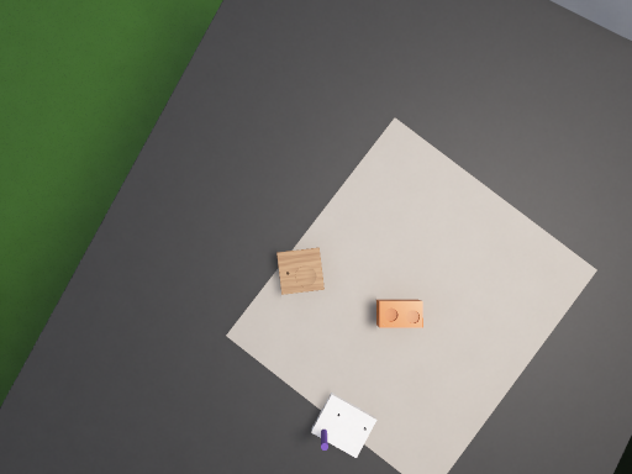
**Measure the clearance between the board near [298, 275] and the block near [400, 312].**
Approximately 3.3 inches.

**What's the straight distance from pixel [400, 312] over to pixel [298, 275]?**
Approximately 6.5 inches.

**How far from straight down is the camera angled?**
Approximately 3°.

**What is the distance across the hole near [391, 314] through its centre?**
Approximately 0.8 inches.

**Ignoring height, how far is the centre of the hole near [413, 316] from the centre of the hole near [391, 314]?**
Approximately 1.3 inches.

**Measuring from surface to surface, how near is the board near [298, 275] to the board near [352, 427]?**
Approximately 6.3 inches.

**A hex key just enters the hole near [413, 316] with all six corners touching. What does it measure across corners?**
Approximately 0.8 inches.

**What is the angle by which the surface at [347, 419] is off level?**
Approximately 0°.

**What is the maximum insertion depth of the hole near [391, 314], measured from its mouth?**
Approximately 0.3 inches.

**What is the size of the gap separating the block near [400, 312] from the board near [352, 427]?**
Approximately 4.9 inches.

